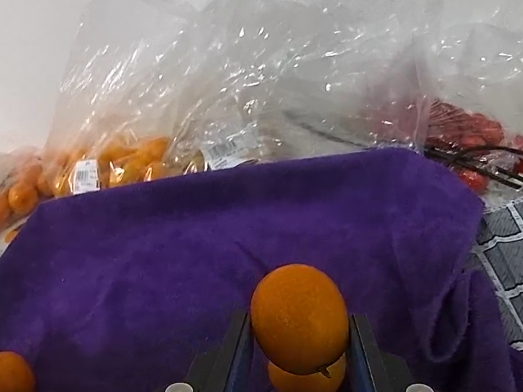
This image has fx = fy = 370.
Question: I'm curious how wide the orange at (x=297, y=307) is. Roughly is fine.
Answer: 3 centimetres

Question: Calculate the distance from the orange at (x=297, y=307) to the purple towel at (x=113, y=286). Roughly is fine.
Answer: 18 centimetres

